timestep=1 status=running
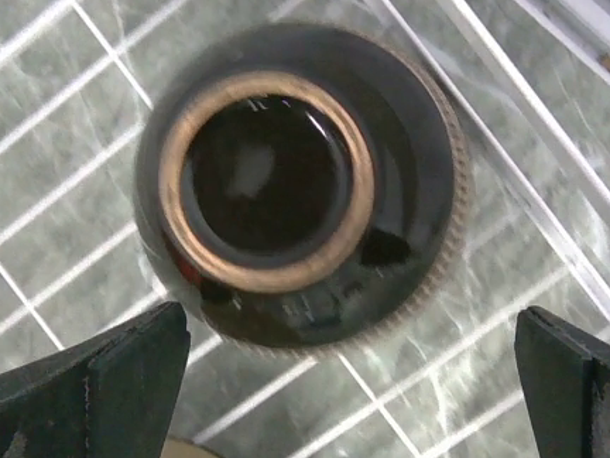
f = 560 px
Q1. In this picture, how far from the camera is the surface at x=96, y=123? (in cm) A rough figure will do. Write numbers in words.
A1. Twenty-six centimetres

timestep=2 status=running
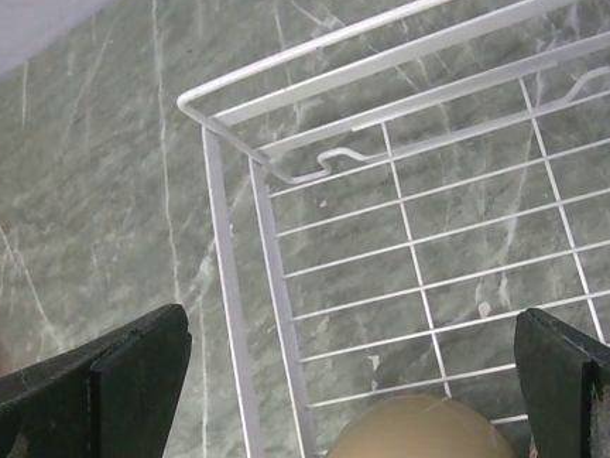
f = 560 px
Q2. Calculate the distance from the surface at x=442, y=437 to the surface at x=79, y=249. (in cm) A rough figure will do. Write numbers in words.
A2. Thirty-five centimetres

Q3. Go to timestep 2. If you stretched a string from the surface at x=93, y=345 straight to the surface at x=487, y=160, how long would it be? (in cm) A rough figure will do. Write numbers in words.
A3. Thirty centimetres

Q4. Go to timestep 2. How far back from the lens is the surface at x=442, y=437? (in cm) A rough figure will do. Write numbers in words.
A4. Twenty-five centimetres

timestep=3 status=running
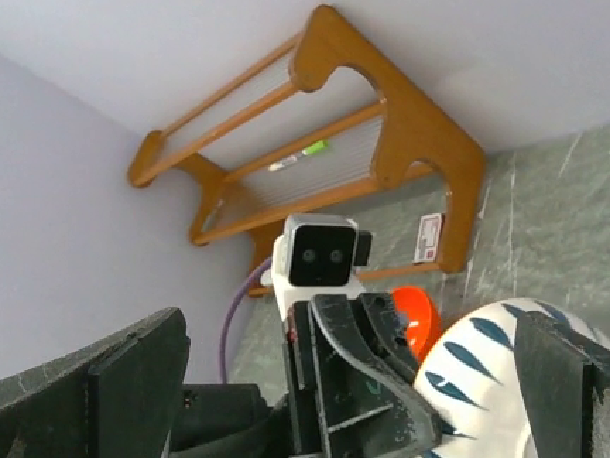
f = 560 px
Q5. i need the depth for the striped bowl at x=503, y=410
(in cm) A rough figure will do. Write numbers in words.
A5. Twenty-two centimetres

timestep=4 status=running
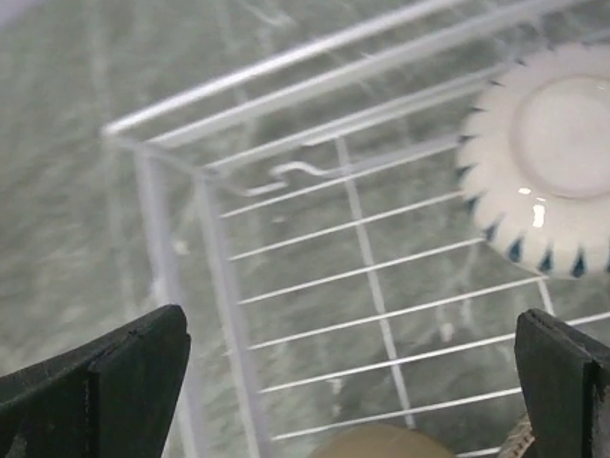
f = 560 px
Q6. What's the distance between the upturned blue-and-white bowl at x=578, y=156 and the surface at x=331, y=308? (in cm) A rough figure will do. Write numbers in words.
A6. Nineteen centimetres

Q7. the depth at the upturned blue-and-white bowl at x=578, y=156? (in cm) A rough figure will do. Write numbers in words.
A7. Twenty-two centimetres

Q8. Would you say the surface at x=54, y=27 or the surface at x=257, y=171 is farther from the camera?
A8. The surface at x=54, y=27

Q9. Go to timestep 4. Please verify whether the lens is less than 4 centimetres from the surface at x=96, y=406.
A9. No

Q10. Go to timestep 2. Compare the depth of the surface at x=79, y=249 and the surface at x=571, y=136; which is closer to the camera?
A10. The surface at x=571, y=136

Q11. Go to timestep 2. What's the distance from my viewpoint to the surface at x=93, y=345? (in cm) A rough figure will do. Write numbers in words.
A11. Eleven centimetres

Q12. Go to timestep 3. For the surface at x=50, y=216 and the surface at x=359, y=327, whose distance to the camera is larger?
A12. The surface at x=50, y=216

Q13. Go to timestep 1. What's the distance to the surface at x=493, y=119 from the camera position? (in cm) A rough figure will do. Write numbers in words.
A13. Twenty-three centimetres

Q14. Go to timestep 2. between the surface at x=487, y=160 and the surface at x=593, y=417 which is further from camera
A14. The surface at x=487, y=160

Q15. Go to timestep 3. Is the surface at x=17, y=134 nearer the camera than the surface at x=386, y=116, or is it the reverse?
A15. The surface at x=386, y=116

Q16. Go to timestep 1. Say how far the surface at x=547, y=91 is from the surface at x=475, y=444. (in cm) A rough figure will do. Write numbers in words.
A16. Sixteen centimetres

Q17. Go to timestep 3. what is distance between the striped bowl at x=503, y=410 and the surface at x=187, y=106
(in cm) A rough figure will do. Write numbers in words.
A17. Seventy-seven centimetres

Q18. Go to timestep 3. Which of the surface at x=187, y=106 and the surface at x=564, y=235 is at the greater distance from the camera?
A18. The surface at x=187, y=106

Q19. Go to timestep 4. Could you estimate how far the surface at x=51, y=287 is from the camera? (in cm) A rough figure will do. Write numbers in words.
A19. Forty-four centimetres

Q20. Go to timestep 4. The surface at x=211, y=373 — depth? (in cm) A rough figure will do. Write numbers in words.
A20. Thirty-eight centimetres

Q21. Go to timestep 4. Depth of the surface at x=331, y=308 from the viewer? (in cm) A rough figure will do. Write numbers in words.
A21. Thirty-five centimetres

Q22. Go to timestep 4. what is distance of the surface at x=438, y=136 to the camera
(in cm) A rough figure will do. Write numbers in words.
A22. Thirty-four centimetres

